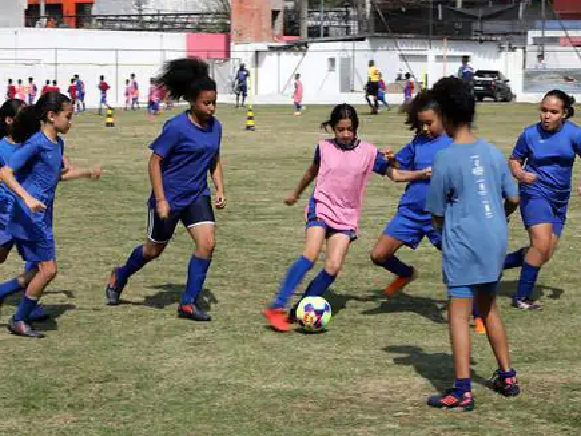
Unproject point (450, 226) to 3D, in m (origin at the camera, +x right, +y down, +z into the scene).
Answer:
(0.89, 0.05, 6.84)

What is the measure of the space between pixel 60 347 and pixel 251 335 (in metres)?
1.36

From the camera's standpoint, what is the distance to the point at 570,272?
38.4 ft

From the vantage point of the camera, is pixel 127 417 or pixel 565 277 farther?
pixel 565 277

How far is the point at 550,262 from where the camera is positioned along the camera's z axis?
1224 centimetres

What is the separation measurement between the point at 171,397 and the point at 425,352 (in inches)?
79.3

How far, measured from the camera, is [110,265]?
12.0 metres

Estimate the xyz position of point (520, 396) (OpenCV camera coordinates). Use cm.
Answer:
(134, 104, 718)

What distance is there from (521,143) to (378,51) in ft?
171

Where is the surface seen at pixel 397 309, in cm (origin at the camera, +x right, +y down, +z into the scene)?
(86, 73, 991)

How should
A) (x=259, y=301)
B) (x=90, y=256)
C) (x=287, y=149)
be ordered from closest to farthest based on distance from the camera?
(x=259, y=301) < (x=90, y=256) < (x=287, y=149)

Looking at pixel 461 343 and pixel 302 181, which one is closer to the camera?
pixel 461 343

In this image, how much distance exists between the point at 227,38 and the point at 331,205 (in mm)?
61811

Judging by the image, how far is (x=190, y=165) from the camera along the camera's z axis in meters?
9.19

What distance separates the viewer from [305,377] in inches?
300

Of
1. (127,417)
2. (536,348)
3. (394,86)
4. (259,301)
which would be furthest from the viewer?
(394,86)

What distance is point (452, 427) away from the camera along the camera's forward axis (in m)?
6.58

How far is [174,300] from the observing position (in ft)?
33.4

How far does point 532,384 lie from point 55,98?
3.83m

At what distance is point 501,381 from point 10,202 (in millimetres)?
3933

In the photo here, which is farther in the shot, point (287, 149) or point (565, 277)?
point (287, 149)

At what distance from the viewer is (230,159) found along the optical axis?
23.9m

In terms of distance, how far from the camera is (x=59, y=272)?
37.8 feet
